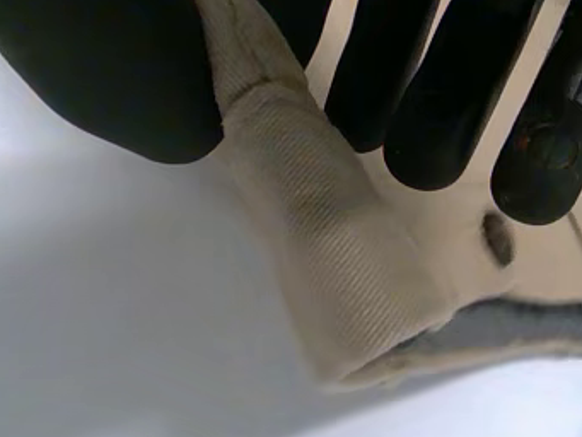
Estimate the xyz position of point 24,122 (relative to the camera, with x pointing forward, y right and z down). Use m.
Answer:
(0.198, -0.077, -0.028)

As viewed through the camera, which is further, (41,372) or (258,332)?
(258,332)

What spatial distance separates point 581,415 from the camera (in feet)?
0.97

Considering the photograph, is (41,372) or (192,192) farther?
(192,192)

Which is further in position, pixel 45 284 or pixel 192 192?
pixel 192 192

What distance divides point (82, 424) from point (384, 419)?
103 millimetres

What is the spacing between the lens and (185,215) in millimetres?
215

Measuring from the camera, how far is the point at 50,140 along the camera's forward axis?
0.658ft

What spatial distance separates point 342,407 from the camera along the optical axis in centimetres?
22.3

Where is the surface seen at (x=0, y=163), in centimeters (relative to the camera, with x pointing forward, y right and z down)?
(18.9, -7.9, -1.5)

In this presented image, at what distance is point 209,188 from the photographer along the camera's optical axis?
22.4 centimetres

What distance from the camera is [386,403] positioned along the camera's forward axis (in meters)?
0.23

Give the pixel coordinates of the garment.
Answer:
(337, 229)

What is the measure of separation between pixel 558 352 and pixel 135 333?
20.4 cm

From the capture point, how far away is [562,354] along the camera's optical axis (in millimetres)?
306

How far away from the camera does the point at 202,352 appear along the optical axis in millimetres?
202

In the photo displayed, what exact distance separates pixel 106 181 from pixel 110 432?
2.85 inches

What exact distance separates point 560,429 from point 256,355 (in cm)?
15.2
